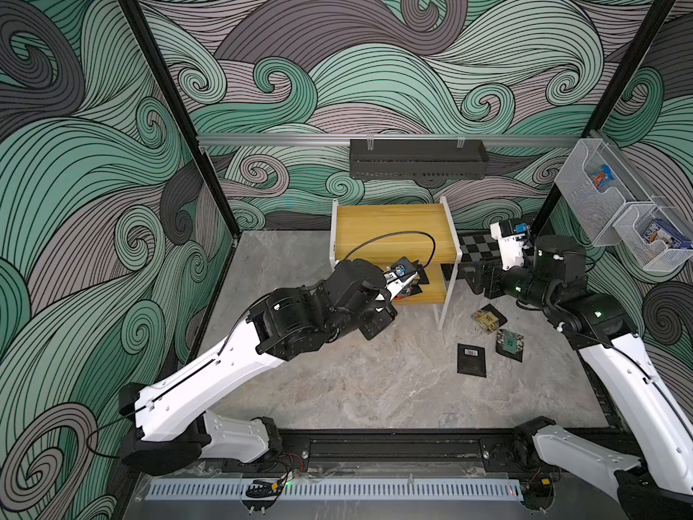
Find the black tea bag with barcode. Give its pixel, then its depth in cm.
(471, 359), 90.4 cm
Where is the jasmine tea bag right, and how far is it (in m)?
(510, 344), 0.929 m
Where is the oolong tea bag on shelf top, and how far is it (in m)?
(486, 320), 0.976 m
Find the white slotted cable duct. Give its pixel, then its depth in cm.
(431, 487), 71.0 cm
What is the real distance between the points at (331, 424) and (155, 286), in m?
0.580
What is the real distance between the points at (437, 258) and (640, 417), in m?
0.424
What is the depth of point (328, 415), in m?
0.812
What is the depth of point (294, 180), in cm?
111.7
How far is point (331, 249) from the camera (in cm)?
70.1
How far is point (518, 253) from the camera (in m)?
0.576
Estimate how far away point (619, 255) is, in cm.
86.4
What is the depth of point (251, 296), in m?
1.043
